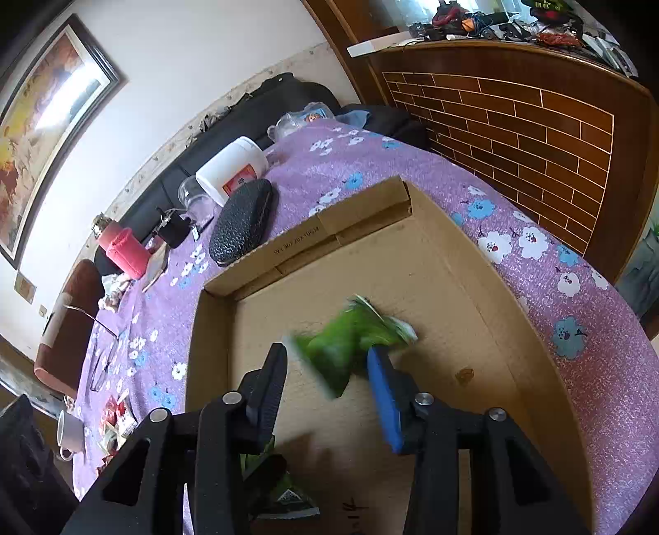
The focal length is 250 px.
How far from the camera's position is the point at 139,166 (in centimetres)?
116.3

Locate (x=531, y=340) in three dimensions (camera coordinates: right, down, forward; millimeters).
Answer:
(92, 25, 84)

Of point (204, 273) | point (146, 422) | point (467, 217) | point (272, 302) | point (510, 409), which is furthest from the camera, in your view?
point (204, 273)

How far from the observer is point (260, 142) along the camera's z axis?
3.809 feet

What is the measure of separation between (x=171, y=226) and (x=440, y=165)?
0.471 m

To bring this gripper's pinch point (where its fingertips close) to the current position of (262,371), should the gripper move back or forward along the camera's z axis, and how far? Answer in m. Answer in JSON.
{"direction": "back", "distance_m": 0.034}

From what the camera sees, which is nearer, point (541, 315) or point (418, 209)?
point (541, 315)

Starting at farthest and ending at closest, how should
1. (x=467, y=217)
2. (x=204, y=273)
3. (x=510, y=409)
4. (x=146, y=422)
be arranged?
(x=204, y=273) > (x=467, y=217) > (x=510, y=409) > (x=146, y=422)

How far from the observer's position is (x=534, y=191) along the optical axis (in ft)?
1.762

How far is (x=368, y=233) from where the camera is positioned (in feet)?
0.685

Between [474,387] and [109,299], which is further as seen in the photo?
[109,299]

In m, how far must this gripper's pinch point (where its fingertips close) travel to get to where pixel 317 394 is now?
0.041

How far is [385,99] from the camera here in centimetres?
102.1

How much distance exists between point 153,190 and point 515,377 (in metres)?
1.641

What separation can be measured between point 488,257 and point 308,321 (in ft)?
0.447

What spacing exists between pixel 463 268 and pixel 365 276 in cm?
7.3

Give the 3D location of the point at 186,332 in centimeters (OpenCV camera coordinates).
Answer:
(-16.0, 5.5, 25.8)

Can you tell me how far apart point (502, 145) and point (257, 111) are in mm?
1186

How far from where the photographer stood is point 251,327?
21.3cm

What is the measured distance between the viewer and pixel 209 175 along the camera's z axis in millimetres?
347

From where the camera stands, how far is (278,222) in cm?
28.6

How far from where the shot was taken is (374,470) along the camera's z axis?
0.355 feet

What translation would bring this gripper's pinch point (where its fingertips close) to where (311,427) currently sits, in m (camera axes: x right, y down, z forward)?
(-0.009, 0.052, 0.010)

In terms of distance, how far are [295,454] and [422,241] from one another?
0.573 ft

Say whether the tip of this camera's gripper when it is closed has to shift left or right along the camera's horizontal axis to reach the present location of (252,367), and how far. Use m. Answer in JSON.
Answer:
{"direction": "left", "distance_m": 0.059}

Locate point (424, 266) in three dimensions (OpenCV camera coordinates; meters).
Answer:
(0.070, -0.013, 0.169)
